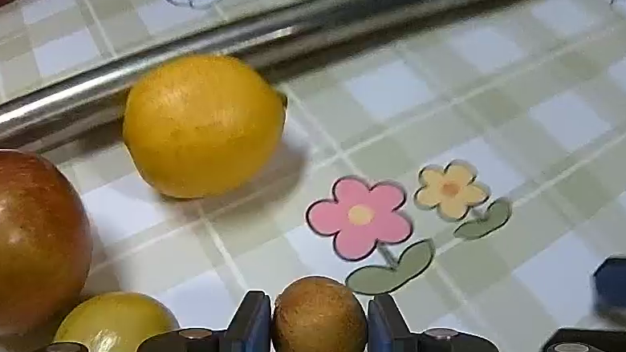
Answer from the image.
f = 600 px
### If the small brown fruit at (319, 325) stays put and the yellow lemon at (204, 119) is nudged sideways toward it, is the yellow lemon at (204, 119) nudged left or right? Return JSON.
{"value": "right"}

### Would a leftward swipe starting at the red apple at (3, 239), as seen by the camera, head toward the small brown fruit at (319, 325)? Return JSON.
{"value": "no"}

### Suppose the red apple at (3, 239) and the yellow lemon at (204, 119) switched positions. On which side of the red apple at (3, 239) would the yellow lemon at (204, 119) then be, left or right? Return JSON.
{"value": "left"}

